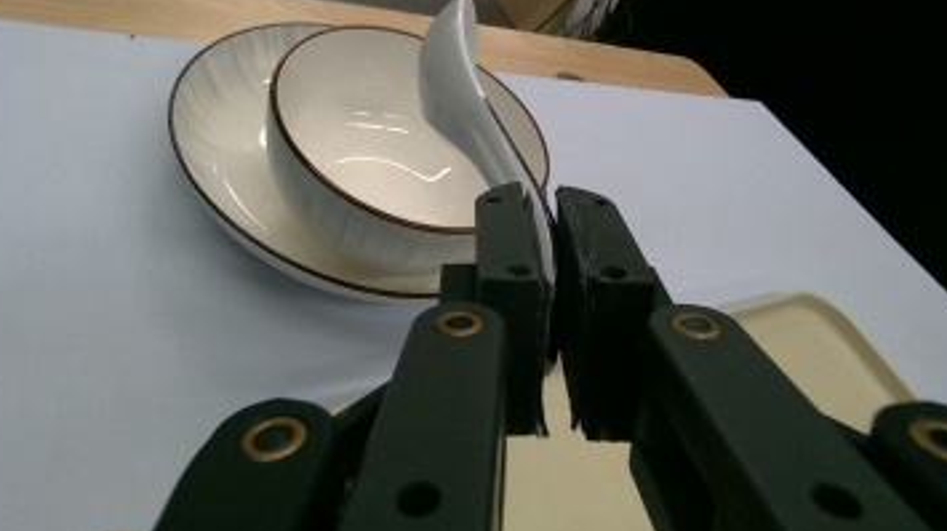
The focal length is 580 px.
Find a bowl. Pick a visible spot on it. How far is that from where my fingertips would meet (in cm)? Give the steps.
Where the fingertips would meet: pixel (534, 237), depth ≈ 11.2 cm
Bowl: pixel (382, 185), depth ≈ 26.7 cm
Ahead = object depth − fingertip depth = 26.7 − 11.2 = 15.5 cm
Right of the fingertips ≈ -5.6 cm
Down from the fingertips ≈ -2.1 cm
Distance = √(ahead² + right² + down²) = √(15.5² + (-5.6)² + (-2.1)²) = 16.6 cm
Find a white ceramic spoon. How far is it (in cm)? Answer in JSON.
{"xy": [460, 116], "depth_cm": 14.4}
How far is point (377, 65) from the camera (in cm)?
26.0
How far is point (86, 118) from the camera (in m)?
0.253
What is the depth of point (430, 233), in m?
0.198
